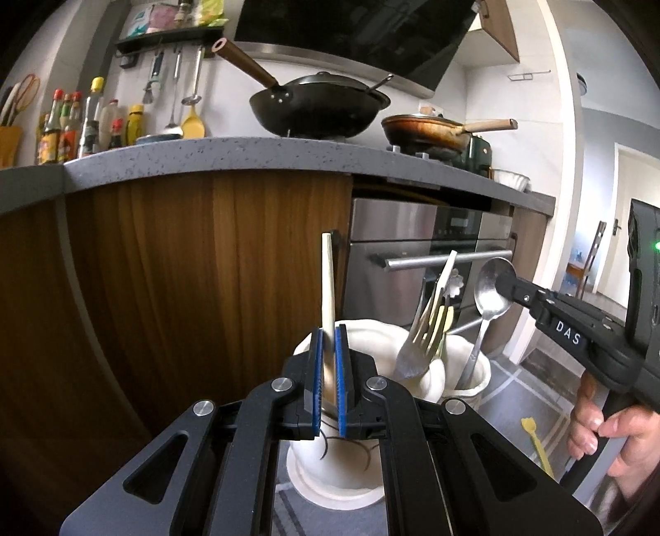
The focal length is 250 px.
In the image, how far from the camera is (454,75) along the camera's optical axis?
38.90 inches

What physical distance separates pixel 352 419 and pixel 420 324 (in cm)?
8.3

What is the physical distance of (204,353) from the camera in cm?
39.3

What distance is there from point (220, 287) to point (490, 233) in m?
0.69

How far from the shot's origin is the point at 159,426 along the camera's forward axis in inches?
15.90

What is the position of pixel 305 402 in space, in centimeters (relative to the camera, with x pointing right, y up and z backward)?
(-0.8, -4.2, -7.5)

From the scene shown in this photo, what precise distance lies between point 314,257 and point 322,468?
0.33 m

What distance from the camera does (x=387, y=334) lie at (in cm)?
15.8

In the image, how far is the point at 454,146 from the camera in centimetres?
67.6

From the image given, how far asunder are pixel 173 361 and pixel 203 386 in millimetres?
83

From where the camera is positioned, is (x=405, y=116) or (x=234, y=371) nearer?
(x=234, y=371)

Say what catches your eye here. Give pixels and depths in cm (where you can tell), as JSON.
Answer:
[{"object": "spoon", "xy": [493, 297], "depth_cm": 17.7}, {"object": "fork", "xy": [412, 351], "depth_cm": 12.9}, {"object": "yellow utensil", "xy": [536, 445]}, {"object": "pale chopstick", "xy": [327, 284]}]

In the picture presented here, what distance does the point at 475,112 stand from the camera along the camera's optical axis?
41.33 inches

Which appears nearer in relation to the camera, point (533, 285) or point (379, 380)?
point (379, 380)

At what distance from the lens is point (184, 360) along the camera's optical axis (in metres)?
0.38

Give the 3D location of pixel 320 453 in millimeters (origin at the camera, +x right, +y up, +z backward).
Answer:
(-5, -99, -113)

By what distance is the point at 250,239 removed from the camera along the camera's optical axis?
360 millimetres

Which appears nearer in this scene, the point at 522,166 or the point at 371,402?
the point at 371,402
